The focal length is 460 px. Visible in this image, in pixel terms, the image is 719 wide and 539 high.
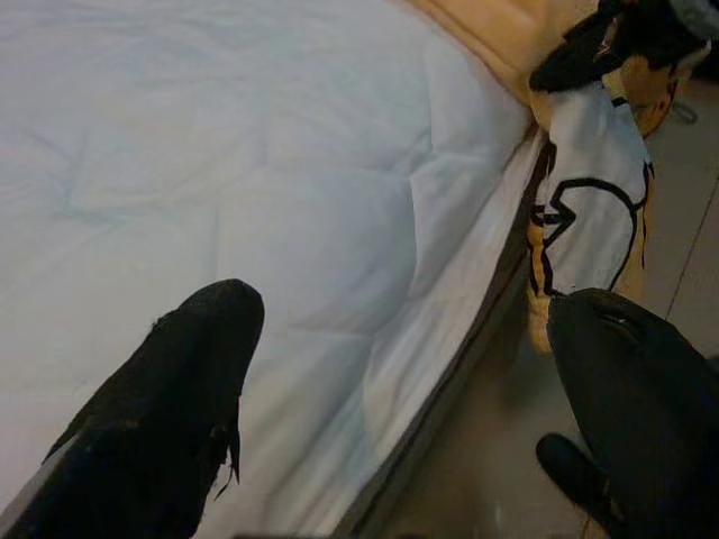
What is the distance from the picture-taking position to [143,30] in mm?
353

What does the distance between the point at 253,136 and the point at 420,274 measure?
0.135m

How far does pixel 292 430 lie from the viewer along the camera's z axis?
230mm

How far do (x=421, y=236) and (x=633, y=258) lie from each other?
0.203 metres

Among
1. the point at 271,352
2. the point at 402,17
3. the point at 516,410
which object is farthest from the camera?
the point at 516,410

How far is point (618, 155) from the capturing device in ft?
1.122

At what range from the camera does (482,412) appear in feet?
2.685

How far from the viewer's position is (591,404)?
82mm

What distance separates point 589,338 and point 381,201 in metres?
0.202

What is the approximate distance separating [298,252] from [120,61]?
0.716 ft

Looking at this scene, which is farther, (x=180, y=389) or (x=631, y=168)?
(x=631, y=168)

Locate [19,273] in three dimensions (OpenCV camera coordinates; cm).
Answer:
(-18.2, 0.1, 24.1)

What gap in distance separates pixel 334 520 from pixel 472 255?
0.578 ft

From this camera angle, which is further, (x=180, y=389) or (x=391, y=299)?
(x=391, y=299)

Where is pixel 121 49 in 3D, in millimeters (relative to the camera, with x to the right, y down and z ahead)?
(-182, -167, 343)

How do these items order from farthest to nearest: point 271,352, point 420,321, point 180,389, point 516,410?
point 516,410, point 420,321, point 271,352, point 180,389

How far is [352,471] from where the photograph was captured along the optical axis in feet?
0.819

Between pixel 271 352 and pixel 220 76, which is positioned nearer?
pixel 271 352

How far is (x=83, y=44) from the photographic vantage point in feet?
1.147

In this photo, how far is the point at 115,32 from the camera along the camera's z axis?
356 mm

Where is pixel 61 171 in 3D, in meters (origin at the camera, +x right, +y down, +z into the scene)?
(-0.186, -0.062, 0.280)

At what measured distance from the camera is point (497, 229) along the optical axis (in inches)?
12.32

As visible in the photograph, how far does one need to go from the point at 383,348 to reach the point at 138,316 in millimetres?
131
